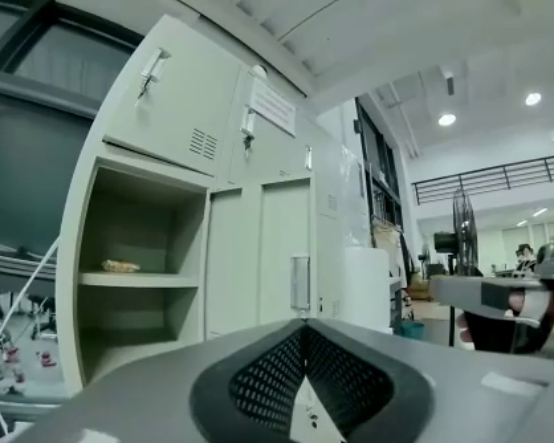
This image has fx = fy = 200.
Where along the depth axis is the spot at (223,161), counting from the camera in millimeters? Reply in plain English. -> Roughly 500 millimetres from the viewpoint.
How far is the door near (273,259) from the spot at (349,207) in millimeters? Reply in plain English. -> My estimate is 978 millimetres.
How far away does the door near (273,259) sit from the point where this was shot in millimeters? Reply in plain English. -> Somewhere near 365 millimetres.
